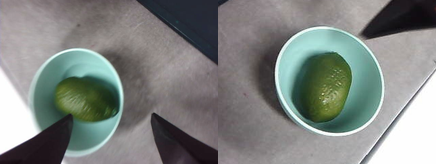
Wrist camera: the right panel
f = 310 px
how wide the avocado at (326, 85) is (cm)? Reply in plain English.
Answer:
The avocado at (326, 85) has a width of 4.9 cm.
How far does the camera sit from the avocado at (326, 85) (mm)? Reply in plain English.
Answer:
The avocado at (326, 85) appears at a camera distance of 321 mm.
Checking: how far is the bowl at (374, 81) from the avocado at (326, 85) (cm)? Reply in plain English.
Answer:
The bowl at (374, 81) and the avocado at (326, 85) sit about 6.2 cm from each other.
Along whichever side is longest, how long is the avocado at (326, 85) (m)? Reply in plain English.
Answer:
Taking its longest dimension, the avocado at (326, 85) measures about 0.080 m.
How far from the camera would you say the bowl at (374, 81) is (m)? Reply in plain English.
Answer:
From the viewpoint of this photo, the bowl at (374, 81) is 0.355 m away.
